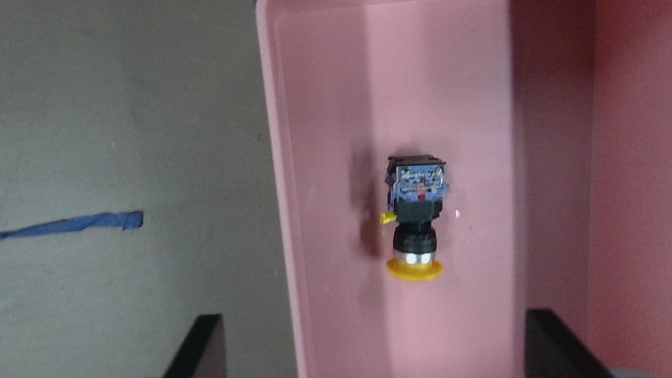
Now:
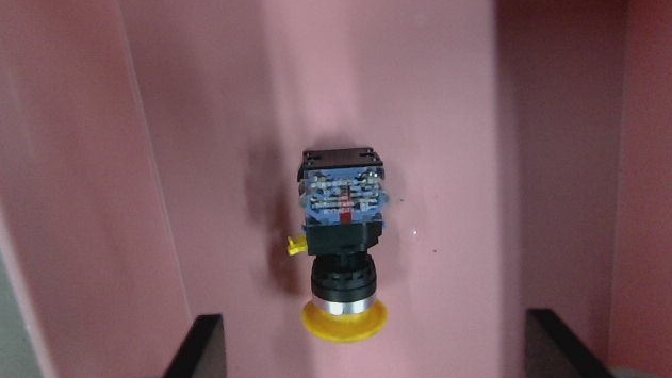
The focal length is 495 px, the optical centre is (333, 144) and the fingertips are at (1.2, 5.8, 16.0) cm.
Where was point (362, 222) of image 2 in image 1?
[432, 200]
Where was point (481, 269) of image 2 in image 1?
[501, 241]
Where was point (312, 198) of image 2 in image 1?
[401, 184]
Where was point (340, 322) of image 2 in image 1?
[413, 269]
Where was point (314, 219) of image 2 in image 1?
[401, 199]
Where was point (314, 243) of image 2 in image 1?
[400, 214]
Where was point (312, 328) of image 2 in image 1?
[395, 273]
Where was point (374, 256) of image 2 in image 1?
[434, 226]
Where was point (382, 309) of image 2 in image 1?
[438, 264]
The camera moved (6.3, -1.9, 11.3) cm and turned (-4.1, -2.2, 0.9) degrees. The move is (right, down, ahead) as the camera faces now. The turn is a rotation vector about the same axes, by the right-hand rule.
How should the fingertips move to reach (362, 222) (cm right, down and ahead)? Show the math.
In image 1: (432, 200)
Lens distortion: small
Corrected for the turn = (432, 200) rotated by (4.1, 2.2, -0.9) degrees = (452, 163)
Parallax in x = 452 − 362 = 90 px
Pixels from centre = 452 − 333 = 119 px
Depth = (focal length × move right − pixels from centre × move ahead) ÷ parallax = (495 × 6.3 − 119 × 11.3) ÷ 90 = (3118.5 − 1344.7) ÷ 90 = 1773.8 ÷ 90 = 19.7 cm
Right of the camera = (x − centre x) × depth ÷ focal length = (362 − 333) × 19.7 ÷ 495 = 1.2 cm
Down from the camera = (y − centre y) × depth ÷ focal length = (222 − 144) × 19.7 ÷ 495 = 3.1 cm
Offset = (right, down, depth) − fingertips = (1.2, 3.1, 19.7) − (1.2, 5.8, 16.0) = (0.0, -2.7, 3.7) cm
Is that point where the fingertips would close? no
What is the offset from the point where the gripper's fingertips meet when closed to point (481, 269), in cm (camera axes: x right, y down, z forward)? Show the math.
In image 1: (501, 241)
Lens distortion: small
Corrected for the turn = (501, 241) rotated by (4.1, 2.2, -0.9) degrees = (522, 203)
Parallax in y = 203 − 269 = -66 px
Pixels from centre = 203 − 144 = 59 px
Depth = (focal length × move down − pixels from centre × move ahead) ÷ parallax = (495 × (-1.9) − 59 × 11.3) ÷ (-66) = (-940.5 − 666.7) ÷ (-66) = -1607.2 ÷ (-66) = 24.4 cm
Right of the camera = (x − centre x) × depth ÷ focal length = (481 − 333) × 24.4 ÷ 495 = 7.3 cm
Down from the camera = (y − centre y) × depth ÷ focal length = (269 − 144) × 24.4 ÷ 495 = 6.2 cm
Offset = (right, down, depth) − fingertips = (7.3, 6.2, 24.4) − (1.2, 5.8, 16.0) = (6.1, 0.4, 8.4) cm
Is that point where the fingertips would close? no
